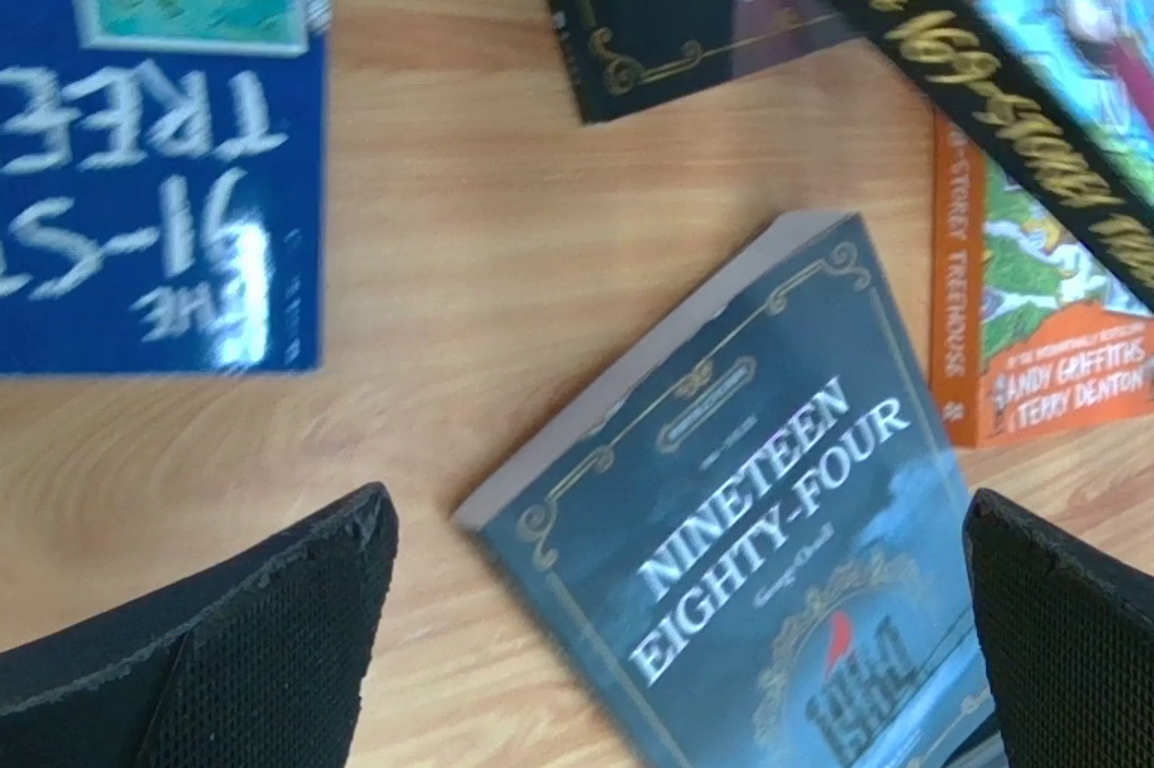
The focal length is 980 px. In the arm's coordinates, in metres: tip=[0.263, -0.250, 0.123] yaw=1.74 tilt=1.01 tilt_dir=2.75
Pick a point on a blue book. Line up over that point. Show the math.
Blue book: at (2, 180)
Spot straight below the gripper: (376, 441)
Gap right in the picture ≈ -0.076 m
Gap up in the picture ≈ 0.053 m
Picture right, in the arm's axes = (cos(yaw), sin(yaw)) = (cos(1.74), sin(1.74)) = (-0.168, 0.986)
Picture up, in the arm's axes = (-sin(yaw), cos(yaw)) = (-0.986, -0.168)
Move = gap right · picture right + gap up · picture up = -0.076 · (-0.168, 0.986) + 0.053 · (-0.986, -0.168) = (-0.039, -0.084) m
New position = tip + move = (0.263, -0.250) + (-0.039, -0.084) = (0.224, -0.334) m
Distance to move = √((-0.039)² + (-0.084)²) = 0.093 m
Already lined up (within 0.02 m)? 0.093 ≥ 0.02, so no
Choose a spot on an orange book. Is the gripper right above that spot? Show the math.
Orange book: at (1039, 315)
Spot straight below the gripper: (376, 441)
Gap right in the picture ≈ 0.252 m
Gap up in the picture ≈ 0.033 m
Picture right, in the arm's axes = (cos(yaw), sin(yaw)) = (cos(1.74), sin(1.74)) = (-0.168, 0.986)
Picture up, in the arm's axes = (-sin(yaw), cos(yaw)) = (-0.986, -0.168)
Move = gap right · picture right + gap up · picture up = 0.252 · (-0.168, 0.986) + 0.033 · (-0.986, -0.168) = (-0.075, 0.243) m
New position = tip + move = (0.263, -0.250) + (-0.075, 0.243) = (0.188, -0.007) m
Distance to move = √((-0.075)² + 0.243²) = 0.254 m
Lined up (within 0.02 m)? 0.254 ≥ 0.02, so no
